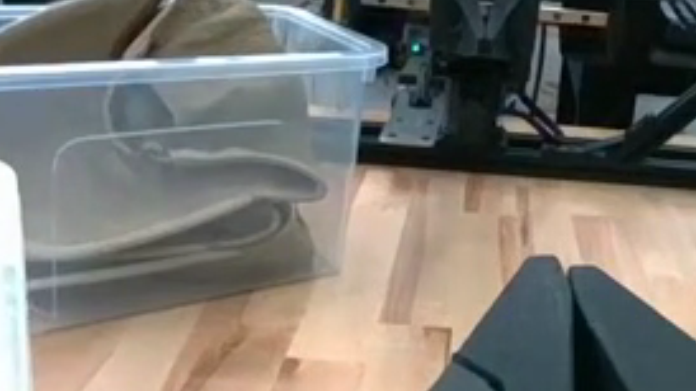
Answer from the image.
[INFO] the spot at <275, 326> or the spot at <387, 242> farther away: spot at <387, 242>
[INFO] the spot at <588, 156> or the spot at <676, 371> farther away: spot at <588, 156>
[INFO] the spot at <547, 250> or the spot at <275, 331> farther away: spot at <547, 250>
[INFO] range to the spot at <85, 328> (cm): 40.9
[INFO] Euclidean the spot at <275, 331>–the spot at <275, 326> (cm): 0.4
